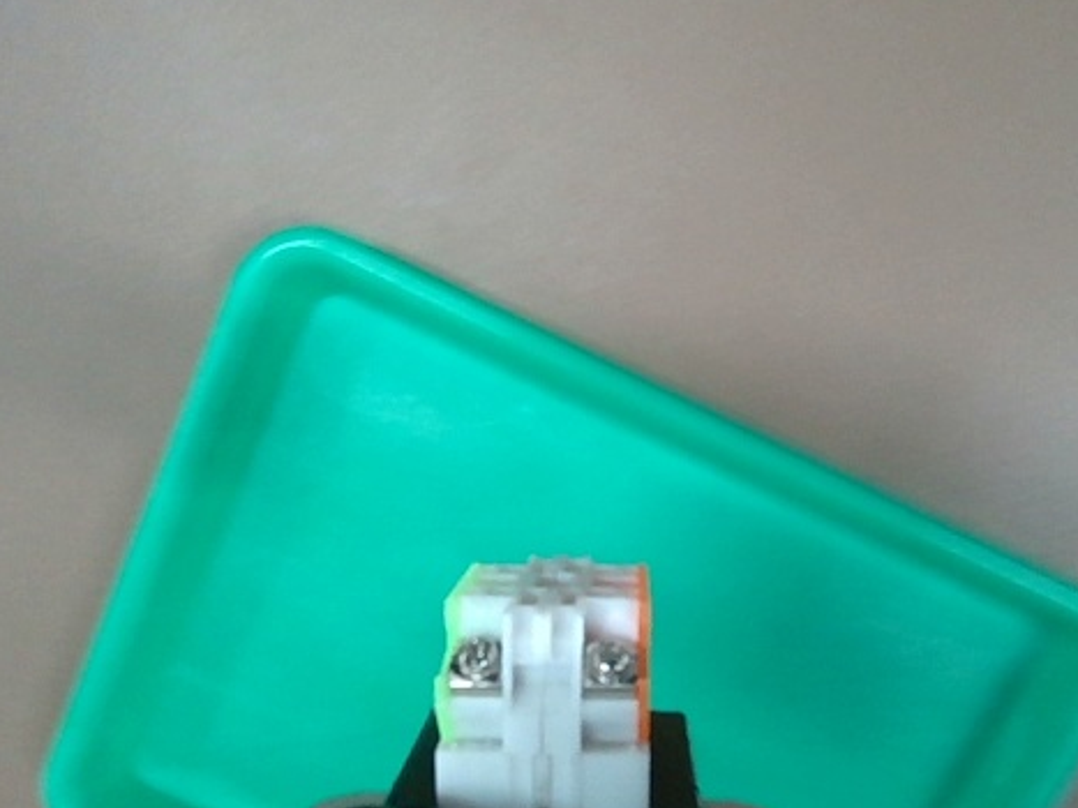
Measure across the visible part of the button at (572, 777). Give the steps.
True size ≈ 3.0 cm
Opposite edges: (435, 777), (649, 777)
Apparent size = 649 − 435 = 214 px
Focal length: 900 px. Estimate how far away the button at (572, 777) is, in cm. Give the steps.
Distance from the camera = focal length × true size ÷ apparent size = 900 × 3.0 ÷ 214 = 12.6 cm
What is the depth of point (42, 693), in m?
0.35
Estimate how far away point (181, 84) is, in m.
0.30
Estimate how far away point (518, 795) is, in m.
0.12
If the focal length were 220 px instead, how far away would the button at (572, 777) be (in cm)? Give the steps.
Distance from the camera = focal length × true size ÷ apparent size = 220 × 3.0 ÷ 214 = 3.1 cm
